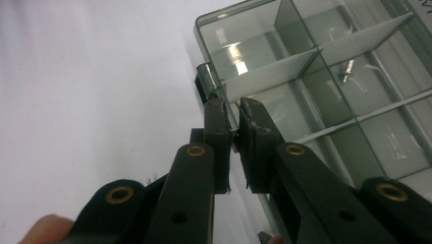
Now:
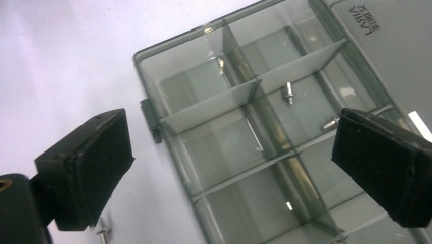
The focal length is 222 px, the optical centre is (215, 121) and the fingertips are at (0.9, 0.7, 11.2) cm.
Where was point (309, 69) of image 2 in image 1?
[362, 47]
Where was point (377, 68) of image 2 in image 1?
out of view
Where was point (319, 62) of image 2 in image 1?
[374, 40]
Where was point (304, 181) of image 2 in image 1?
[361, 149]
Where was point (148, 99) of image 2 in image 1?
[207, 62]
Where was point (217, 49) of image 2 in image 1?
[269, 24]
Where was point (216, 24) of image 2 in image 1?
out of view
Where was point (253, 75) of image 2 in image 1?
[314, 45]
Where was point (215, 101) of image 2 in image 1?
[274, 68]
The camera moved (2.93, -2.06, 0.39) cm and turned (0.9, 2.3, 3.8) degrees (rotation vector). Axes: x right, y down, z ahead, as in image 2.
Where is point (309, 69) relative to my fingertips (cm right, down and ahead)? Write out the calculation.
In image 1: (362, 47)
Lens distortion: small
Corrected for the turn = (362, 47) rotated by (-0.9, -2.3, -3.8) degrees = (344, 44)
Disparity in x = 344 - 309 = 35 px
Pixels from centre = 344 - 215 = 129 px
Depth = (focal length * move right - pixels from centre * move ahead) / disparity = (222 * 2.93 - 129 * 0.39) / 35 = (650.46 - 50.31) / 35 = 600.15 / 35 = 17.1 cm
Right of the camera = (x - centre x) * depth / focal length = (309 - 215) * 17.1 / 222 = 7.2 cm
Down from the camera = (y - centre y) * depth / focal length = (69 - 121) * 17.1 / 222 = -4.0 cm
From the fingertips = (right, down, depth) - fingertips = (7.2, -4.0, 17.1) - (0.9, 0.7, 11.2) = (6.3, -4.7, 5.9) cm
Would closing now pinch that exact spot? no
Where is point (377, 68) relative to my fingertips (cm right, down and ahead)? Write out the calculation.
In image 1: out of view, so can't triangulate
Estimated depth ~ 16.1 cm
Right of the camera ~ 11.9 cm
Down from the camera ~ -3.9 cm
From the fingertips = (right, down, depth) - fingertips = (11.9, -3.9, 16.1) - (0.9, 0.7, 11.2) = (11.0, -4.6, 4.9) cm
Would closing now pinch that exact spot? no
